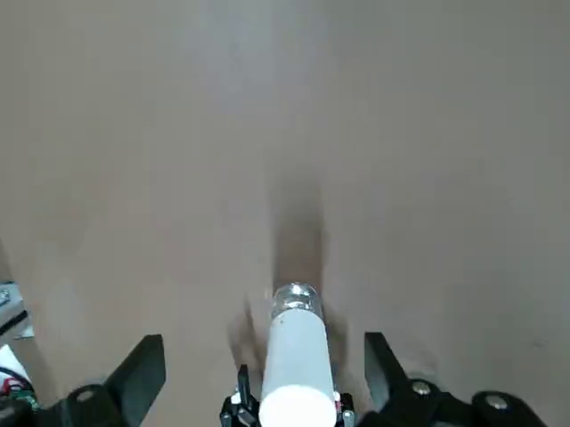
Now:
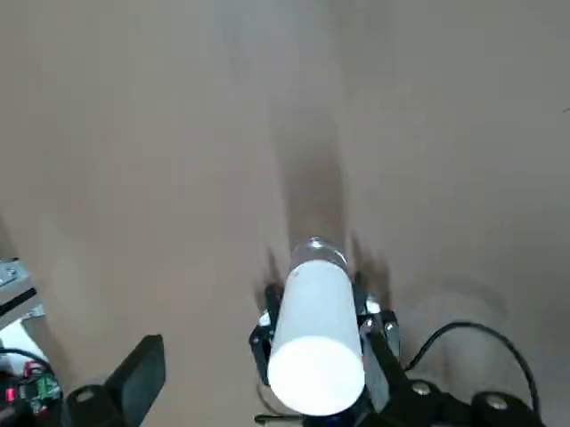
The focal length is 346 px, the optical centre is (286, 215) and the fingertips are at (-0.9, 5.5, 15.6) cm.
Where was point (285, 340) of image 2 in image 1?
[273, 387]
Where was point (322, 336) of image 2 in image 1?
[306, 386]
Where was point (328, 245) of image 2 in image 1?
[309, 293]
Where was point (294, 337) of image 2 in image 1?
[282, 385]
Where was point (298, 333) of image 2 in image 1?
[286, 381]
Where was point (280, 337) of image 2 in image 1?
[268, 384]
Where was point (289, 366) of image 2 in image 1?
[279, 413]
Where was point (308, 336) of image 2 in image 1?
[294, 385]
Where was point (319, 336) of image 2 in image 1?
[303, 386]
